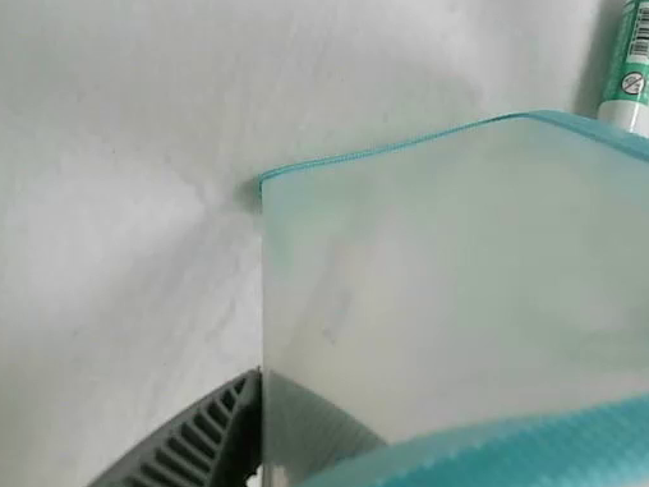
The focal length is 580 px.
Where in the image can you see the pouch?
(460, 292)

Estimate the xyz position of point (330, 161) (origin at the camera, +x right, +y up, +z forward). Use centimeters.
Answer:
(0.3, 3.9, 27.5)

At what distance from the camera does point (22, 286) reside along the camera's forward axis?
0.26 m

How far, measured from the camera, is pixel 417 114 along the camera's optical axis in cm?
28.1

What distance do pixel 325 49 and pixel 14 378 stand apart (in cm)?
21.1

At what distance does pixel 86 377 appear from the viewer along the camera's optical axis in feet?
0.86

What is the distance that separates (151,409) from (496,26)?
0.801 feet

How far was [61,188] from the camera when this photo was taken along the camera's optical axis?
0.864 ft

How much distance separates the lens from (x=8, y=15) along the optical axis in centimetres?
26.4

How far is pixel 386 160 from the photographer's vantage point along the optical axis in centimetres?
27.2

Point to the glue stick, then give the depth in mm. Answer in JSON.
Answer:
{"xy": [639, 42], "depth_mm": 285}

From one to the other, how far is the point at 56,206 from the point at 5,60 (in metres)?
0.07

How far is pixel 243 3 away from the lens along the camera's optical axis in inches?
10.82

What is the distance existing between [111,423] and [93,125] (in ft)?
0.46

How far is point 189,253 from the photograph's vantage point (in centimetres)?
26.8

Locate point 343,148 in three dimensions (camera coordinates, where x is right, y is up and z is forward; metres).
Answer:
(0.009, 0.045, 0.277)
